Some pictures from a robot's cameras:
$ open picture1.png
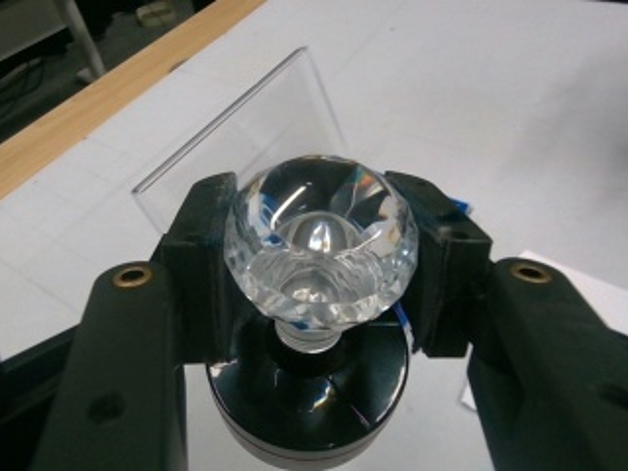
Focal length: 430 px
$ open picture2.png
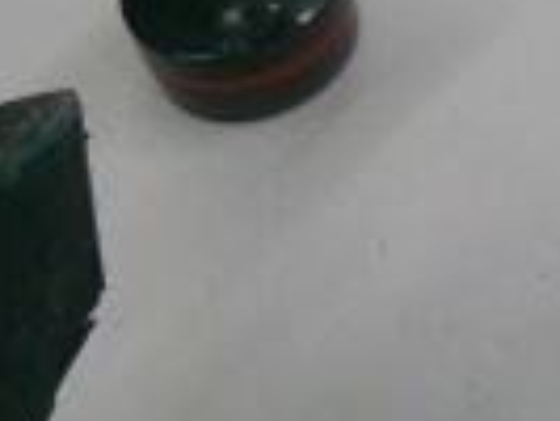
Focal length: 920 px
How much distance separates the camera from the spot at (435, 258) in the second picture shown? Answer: about 18.4 centimeters
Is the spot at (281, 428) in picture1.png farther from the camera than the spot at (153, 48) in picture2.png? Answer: no
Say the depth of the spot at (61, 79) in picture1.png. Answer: about 170.8 centimeters
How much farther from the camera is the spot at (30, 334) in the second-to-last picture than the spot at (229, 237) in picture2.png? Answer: 3.9 centimeters
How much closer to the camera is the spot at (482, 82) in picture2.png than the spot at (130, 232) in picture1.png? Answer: 8.2 centimeters
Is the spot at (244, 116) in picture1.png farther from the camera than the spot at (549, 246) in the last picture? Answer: yes
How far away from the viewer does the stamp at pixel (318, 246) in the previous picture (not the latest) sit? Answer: about 8.5 centimeters
